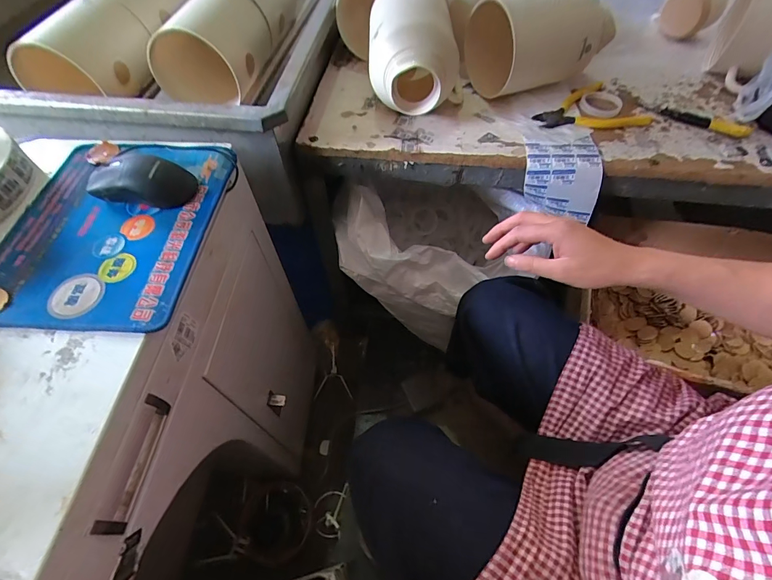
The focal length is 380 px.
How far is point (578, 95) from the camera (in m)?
0.601
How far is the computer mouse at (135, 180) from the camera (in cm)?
42.7
